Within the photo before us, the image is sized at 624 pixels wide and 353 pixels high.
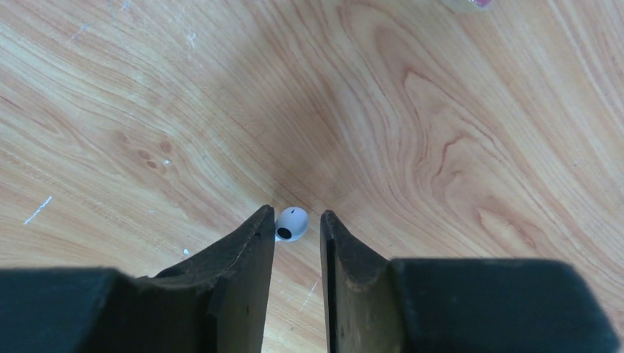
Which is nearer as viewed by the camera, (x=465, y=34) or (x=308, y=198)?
(x=465, y=34)

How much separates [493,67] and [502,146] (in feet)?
0.13

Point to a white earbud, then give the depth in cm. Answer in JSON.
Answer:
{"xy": [292, 223], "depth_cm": 15.3}

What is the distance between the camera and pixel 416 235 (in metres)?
0.17

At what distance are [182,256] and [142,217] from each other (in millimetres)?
29

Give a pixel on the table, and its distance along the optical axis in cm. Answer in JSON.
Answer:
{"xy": [456, 132], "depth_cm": 14.5}

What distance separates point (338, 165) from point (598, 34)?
0.397 ft

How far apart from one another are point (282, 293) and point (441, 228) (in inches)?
3.78

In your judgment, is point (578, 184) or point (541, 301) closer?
point (541, 301)

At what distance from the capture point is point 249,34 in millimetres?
123

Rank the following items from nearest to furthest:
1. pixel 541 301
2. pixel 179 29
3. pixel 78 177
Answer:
pixel 541 301
pixel 179 29
pixel 78 177

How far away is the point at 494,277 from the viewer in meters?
0.03

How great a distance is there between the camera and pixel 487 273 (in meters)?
0.03

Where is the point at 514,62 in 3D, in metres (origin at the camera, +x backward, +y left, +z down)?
(-0.133, -0.088, -0.048)

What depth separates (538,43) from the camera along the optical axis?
0.427 feet

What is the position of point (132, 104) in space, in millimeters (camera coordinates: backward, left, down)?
(-131, 74, -30)

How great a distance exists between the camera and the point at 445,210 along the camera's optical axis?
0.536 ft

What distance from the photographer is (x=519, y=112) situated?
0.469 feet

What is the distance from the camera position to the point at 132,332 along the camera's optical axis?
1.55 inches
